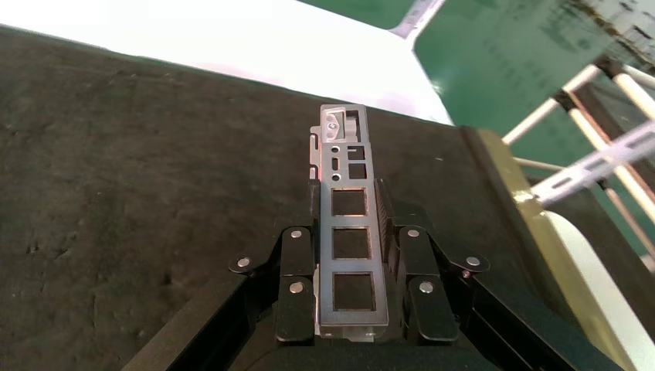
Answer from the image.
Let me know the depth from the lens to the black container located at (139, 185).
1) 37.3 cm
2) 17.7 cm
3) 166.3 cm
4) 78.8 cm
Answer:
2
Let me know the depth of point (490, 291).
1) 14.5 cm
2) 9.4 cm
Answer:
2
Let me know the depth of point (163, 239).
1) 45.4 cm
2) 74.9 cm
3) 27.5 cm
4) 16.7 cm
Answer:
4
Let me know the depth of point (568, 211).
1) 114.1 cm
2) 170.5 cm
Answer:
1
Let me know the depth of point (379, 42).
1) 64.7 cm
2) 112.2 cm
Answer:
1
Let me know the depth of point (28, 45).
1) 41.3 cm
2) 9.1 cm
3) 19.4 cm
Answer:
3
